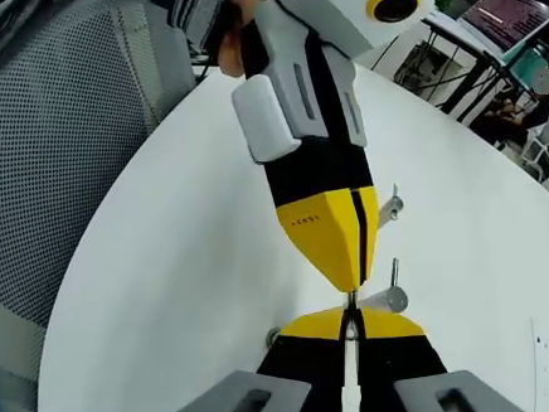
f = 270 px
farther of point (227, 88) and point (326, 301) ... point (227, 88)
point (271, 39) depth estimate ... 89 mm
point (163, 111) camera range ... 296 mm
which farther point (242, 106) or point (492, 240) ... point (492, 240)
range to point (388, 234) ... 261 mm
